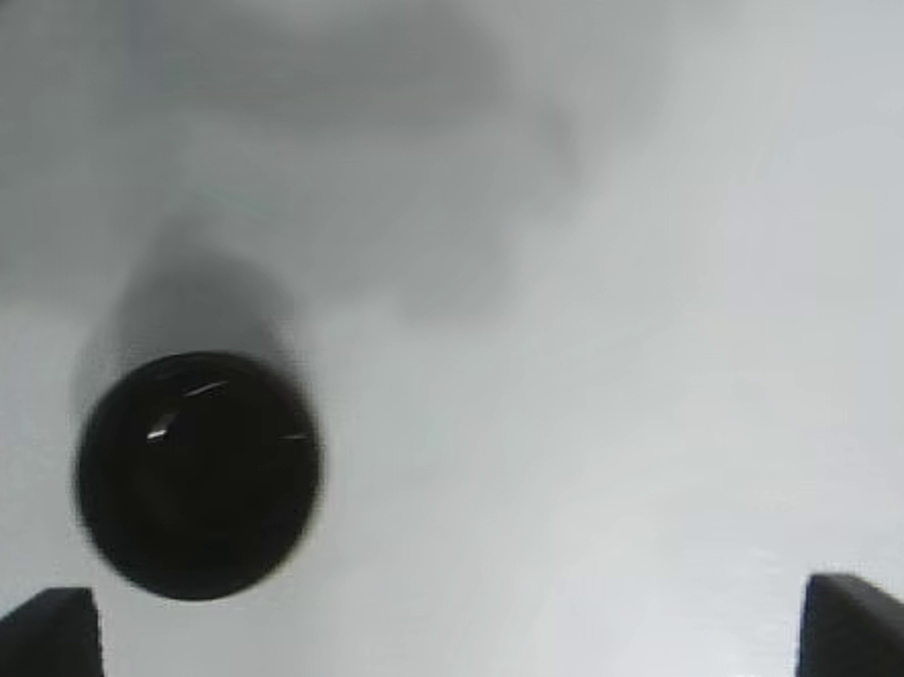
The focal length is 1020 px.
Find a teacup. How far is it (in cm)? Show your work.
Location: (194, 472)
Endpoints: (197, 351), (197, 600)
Apparent size = 600 - 351 = 249 px
Physical size ~ 6.1 cm
Distance from the camera = focal length * physical size / apparent size = 1020 * 6.1 / 249 = 25.0 cm
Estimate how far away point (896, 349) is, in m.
0.262
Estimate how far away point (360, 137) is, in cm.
25.3
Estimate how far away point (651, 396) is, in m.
0.261
